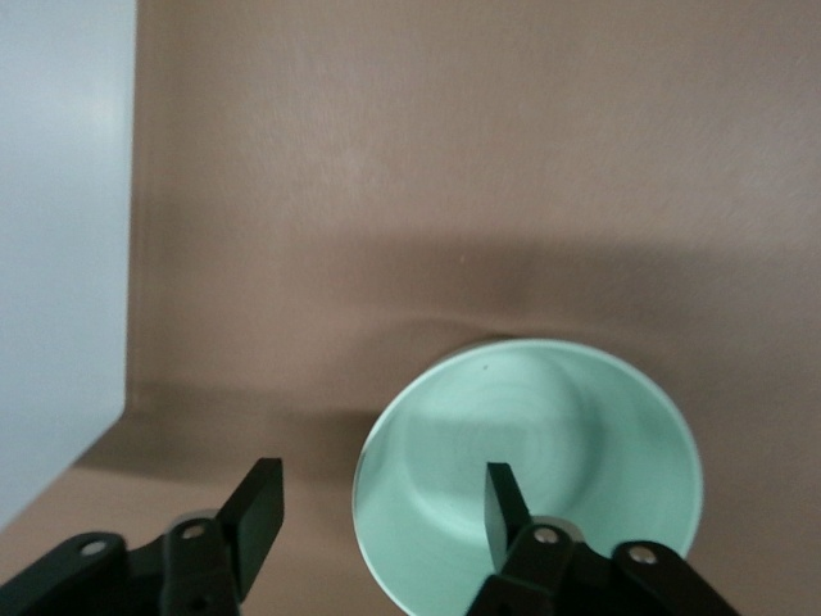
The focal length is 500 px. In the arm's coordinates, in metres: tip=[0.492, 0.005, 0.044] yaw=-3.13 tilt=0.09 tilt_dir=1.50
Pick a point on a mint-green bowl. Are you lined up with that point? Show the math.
Mint-green bowl: pixel (597, 445)
Going straight down, the gripper lands at: (389, 454)
Offset right in the picture ~ 0.086 m
Offset up in the picture ~ -0.002 m
Picture right, in the arm's axes = (cos(yaw), sin(yaw)) = (cos(-3.13), sin(-3.13)) = (-1.000, -0.012)
Picture up, in the arm's axes = (-sin(yaw), cos(yaw)) = (0.012, -1.000)
Move = offset right * picture right + offset up * picture up = 0.086 * (-1.000, -0.012) + (-0.002) * (0.012, -1.000) = (-0.086, 0.001) m
New position = tip + move = (0.492, 0.005) + (-0.086, 0.001) = (0.406, 0.006) m
Length of the move = sqrt((-0.086)**2 + 0.001**2) = 0.086 m
Lined up (within 0.02 m)? 0.086 >= 0.02, so no
